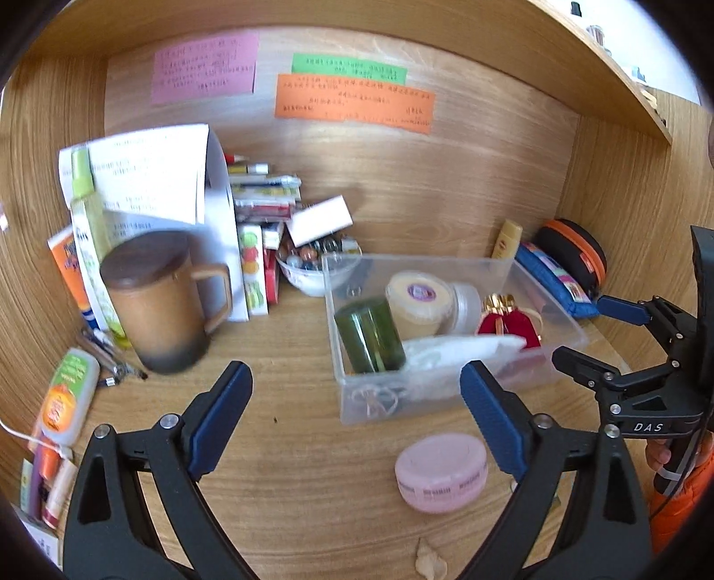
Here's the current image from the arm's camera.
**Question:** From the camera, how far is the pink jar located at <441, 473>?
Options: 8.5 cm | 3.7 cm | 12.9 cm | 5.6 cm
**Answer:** 12.9 cm

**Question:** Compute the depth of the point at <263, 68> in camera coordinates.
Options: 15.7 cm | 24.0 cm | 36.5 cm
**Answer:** 24.0 cm

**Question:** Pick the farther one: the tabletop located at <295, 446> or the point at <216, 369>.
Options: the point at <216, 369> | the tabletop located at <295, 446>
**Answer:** the point at <216, 369>

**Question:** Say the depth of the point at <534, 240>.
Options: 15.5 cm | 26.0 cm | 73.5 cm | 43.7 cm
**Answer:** 43.7 cm

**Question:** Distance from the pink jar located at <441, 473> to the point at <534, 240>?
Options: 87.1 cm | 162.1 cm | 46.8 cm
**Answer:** 46.8 cm

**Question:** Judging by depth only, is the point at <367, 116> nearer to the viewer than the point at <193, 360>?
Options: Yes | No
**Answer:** No

